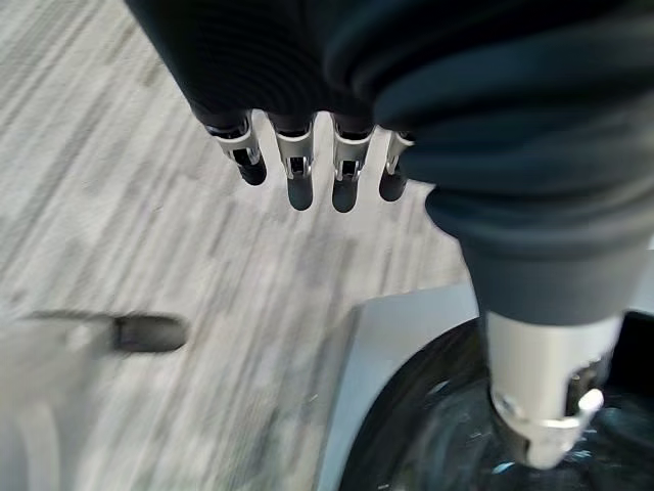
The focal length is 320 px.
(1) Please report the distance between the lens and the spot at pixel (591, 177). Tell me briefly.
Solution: The spot at pixel (591, 177) sits 53 mm from the camera.
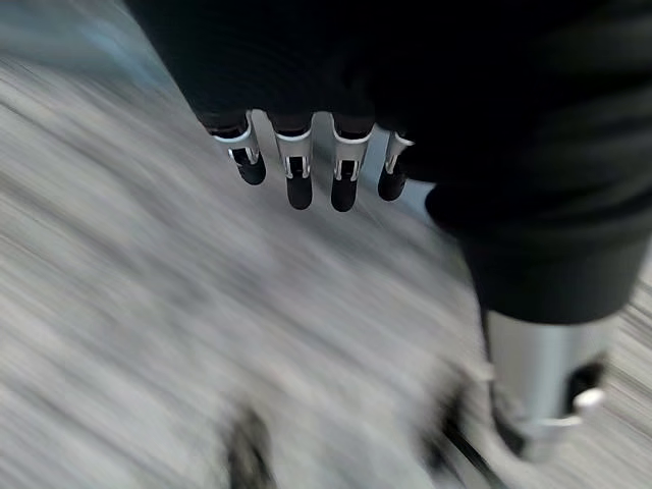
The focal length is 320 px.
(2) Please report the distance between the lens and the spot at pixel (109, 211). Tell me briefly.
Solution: The spot at pixel (109, 211) sits 557 mm from the camera.
